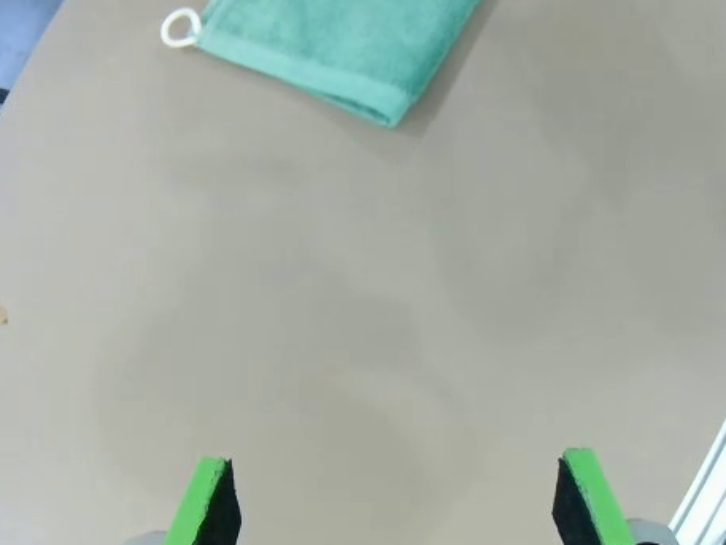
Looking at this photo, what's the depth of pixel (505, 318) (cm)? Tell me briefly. Maybe 33.7 cm.
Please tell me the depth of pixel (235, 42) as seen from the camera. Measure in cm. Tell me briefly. Looks like 37.8 cm.
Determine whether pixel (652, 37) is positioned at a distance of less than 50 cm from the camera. yes
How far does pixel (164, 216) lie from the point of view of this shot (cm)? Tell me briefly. It's 37.2 cm away.
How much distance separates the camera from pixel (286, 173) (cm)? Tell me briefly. I'd estimate 36.4 cm.
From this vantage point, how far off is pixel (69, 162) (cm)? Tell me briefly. Somewhere near 38.8 cm.
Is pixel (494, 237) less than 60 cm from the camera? yes
